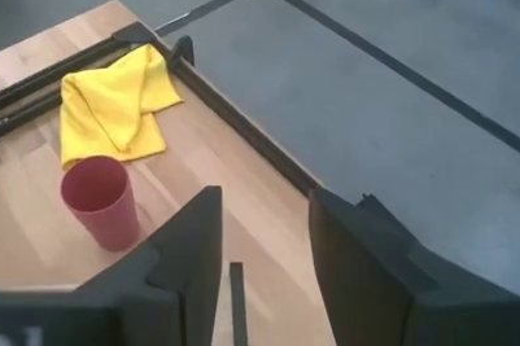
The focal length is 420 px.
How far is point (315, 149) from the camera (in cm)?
184.2
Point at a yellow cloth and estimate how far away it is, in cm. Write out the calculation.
Position in the image: (114, 96)
Edges: (62, 121), (175, 93)
Apparent span = √((175 - 62)² + (121 - 93)²) = 116 px
Physical span ≈ 19.0 cm
Depth = focal length × physical span / apparent span = 420 × 19.0 / 116 = 68.8 cm
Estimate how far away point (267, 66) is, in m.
2.153
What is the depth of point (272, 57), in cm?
219.4
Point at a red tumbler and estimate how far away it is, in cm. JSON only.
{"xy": [96, 191], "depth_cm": 52.7}
